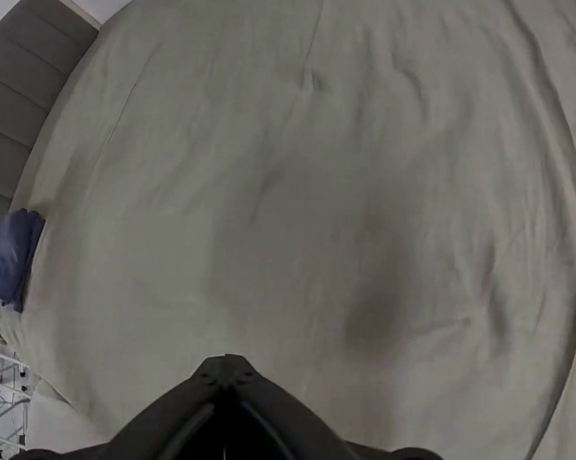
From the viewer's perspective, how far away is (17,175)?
498 millimetres

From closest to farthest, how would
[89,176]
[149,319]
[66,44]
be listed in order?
[149,319]
[89,176]
[66,44]

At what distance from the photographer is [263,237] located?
18.3 centimetres

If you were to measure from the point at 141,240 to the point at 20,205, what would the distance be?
0.524 meters

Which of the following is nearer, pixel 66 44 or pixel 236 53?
pixel 236 53

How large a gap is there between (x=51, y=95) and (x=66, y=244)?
712mm

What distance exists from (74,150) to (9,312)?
1.084ft

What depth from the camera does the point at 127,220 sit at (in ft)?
0.788

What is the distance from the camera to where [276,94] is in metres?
0.222

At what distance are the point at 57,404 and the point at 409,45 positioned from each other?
0.524m

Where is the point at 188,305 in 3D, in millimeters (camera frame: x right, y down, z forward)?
(-72, 56, 186)

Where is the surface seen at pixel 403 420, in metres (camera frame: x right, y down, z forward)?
(0.070, 0.099, 0.120)

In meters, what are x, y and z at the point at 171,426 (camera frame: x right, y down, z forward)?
(-0.026, 0.049, 0.052)

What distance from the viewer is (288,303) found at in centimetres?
16.3

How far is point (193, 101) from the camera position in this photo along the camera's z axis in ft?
0.855

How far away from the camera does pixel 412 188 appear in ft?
0.525

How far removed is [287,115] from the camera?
21.0 cm

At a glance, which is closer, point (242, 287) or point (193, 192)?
point (242, 287)

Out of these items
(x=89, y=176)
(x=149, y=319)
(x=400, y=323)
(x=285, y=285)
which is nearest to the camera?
(x=400, y=323)

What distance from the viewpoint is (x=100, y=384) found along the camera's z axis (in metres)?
0.190

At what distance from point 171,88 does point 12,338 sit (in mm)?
493

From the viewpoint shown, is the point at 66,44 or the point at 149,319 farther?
the point at 66,44

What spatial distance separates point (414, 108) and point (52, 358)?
44.7cm
